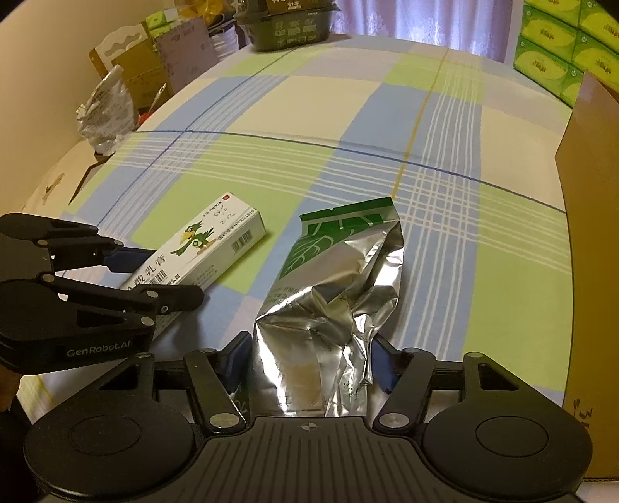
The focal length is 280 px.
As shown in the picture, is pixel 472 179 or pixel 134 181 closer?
pixel 472 179

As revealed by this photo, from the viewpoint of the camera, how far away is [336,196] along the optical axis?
0.235 metres

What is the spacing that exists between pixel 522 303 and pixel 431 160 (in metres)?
0.156

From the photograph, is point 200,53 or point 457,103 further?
point 200,53

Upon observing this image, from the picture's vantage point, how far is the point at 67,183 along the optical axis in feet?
2.866

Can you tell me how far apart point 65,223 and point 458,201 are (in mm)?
305

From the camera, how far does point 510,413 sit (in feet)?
0.166

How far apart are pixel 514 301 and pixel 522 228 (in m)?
0.073

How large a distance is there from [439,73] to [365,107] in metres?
0.193

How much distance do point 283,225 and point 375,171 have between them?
97mm

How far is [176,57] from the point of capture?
84.4cm

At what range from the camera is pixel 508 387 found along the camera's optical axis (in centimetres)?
6.3

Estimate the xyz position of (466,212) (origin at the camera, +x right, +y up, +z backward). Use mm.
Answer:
(130, 46, -210)

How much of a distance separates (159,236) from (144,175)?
121 millimetres

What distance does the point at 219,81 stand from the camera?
16.42 inches

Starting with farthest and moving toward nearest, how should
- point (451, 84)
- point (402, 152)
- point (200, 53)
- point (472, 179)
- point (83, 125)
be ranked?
point (200, 53) > point (83, 125) > point (451, 84) > point (402, 152) > point (472, 179)

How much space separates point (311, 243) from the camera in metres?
0.140

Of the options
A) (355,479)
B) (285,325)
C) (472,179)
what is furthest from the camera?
(472,179)

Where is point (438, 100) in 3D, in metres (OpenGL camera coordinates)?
(0.170, 0.221, -0.306)

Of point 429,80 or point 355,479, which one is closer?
point 355,479

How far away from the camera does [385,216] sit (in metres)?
0.142

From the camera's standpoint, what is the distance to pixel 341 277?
12.4 cm

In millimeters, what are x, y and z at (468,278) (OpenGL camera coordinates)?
(112, -7, -180)
